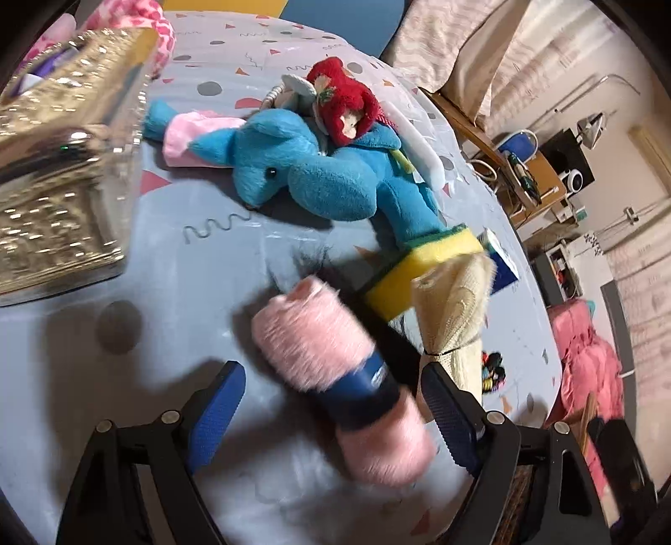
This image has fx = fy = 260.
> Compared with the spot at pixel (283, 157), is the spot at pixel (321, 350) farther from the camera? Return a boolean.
false
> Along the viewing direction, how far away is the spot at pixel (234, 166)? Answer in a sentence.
From the lens, the spot at pixel (234, 166) is about 0.153 meters away.
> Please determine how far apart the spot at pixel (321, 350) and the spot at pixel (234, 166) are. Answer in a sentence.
The actual distance between the spot at pixel (321, 350) and the spot at pixel (234, 166) is close to 0.135 meters.
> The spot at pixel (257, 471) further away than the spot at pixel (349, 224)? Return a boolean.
false
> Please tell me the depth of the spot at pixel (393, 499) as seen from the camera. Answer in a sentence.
The spot at pixel (393, 499) lies at roughly 0.135 meters from the camera.
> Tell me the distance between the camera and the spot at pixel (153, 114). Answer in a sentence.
Measured from the camera, the spot at pixel (153, 114) is 0.127 meters away.
